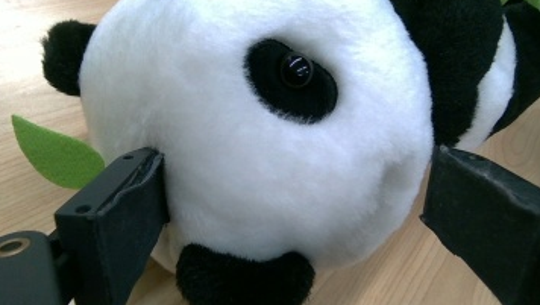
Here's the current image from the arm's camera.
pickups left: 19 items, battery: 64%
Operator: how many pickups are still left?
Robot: 19 items
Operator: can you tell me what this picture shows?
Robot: a black and white panda plush sits on a light wood-look surface between two black gripper fingers, with some green bits around it.
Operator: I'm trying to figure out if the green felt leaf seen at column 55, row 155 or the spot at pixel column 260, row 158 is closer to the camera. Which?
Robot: spot at pixel column 260, row 158
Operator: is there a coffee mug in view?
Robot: no, there's no coffee mug in view.
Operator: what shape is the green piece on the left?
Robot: it's a pointed oval, like a leaf.
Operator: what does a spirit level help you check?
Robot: it helps you check whether a surface is perfectly horizontal or vertical.
